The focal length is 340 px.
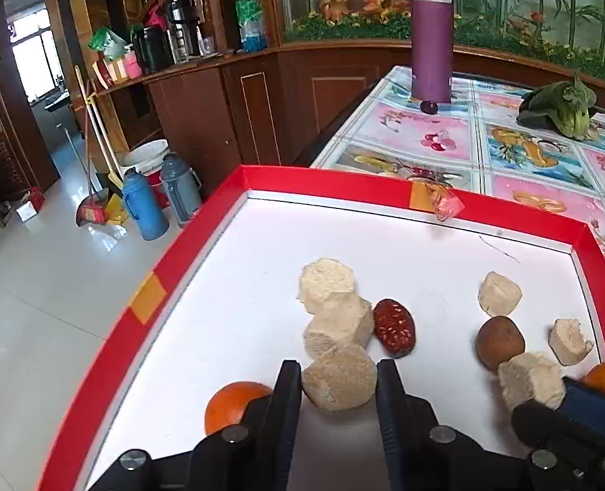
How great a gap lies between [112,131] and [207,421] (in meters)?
2.04

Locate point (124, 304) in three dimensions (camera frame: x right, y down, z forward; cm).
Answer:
(-75.5, 22.4, 127.6)

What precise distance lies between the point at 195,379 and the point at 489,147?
14.15 inches

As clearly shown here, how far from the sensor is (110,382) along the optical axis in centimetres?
13.8

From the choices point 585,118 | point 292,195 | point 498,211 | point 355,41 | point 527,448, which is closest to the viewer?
point 527,448

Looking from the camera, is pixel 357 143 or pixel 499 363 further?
pixel 357 143

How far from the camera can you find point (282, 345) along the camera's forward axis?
16.2 centimetres

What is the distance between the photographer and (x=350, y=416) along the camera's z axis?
0.427ft

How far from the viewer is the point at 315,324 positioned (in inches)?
5.54

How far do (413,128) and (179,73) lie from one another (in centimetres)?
125.6

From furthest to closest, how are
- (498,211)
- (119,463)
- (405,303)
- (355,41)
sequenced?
1. (355,41)
2. (498,211)
3. (405,303)
4. (119,463)

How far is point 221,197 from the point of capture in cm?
22.7

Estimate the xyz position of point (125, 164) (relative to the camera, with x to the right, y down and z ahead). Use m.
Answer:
(-0.968, -0.461, 1.645)

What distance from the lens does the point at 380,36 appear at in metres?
1.11

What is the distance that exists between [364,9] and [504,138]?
1.06m

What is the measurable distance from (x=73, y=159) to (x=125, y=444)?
3.92 meters

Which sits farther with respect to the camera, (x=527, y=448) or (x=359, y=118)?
(x=359, y=118)

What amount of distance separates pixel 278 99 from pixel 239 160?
1.066ft

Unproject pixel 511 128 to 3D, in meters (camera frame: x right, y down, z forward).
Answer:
(0.269, -0.165, 0.368)

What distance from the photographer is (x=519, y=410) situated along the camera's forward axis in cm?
9.3

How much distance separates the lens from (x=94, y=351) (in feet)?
3.63

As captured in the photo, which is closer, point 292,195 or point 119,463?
point 119,463

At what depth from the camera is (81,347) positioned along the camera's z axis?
1128 mm
